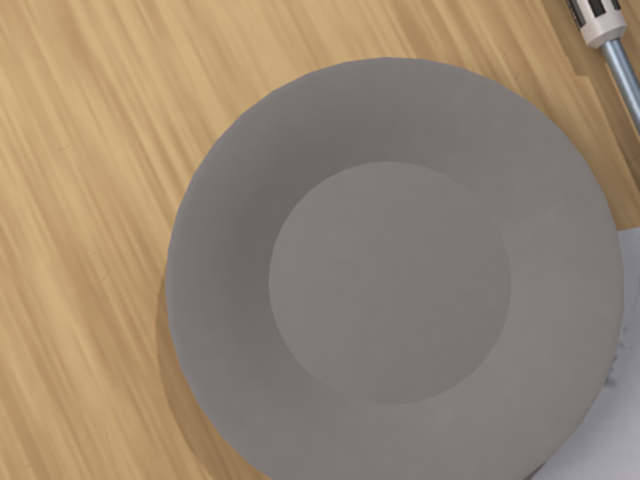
How far into the scene is the plate at (394, 278), counting from the camera?
(A) 0.259m
(B) 0.159m
-> A
How far does the camera sit from pixel (402, 333)?
(A) 0.133m
(B) 0.257m
-> B
what is distance of pixel (285, 128) to the camera
(A) 0.115m
(B) 0.252m
(C) 0.052m
-> B
Looking at this photo, what's the depth of pixel (42, 463)?
(A) 0.257m
(B) 0.182m
-> A
Tell me the distance between the plate at (394, 278) and pixel (285, 128).
(A) 0.073m
(B) 0.023m
(C) 0.130m
(D) 0.041m
-> A
Please tell me the depth of pixel (245, 139) as seen from the camera.
(A) 2.501m
(B) 0.537m
(C) 1.159m
(D) 0.249m
-> D
How far is pixel (54, 181) from where the picture was taken?
(A) 0.176m
(B) 0.267m
-> B
distance from camera to pixel (569, 164)?
(A) 0.247m
(B) 0.480m
-> A
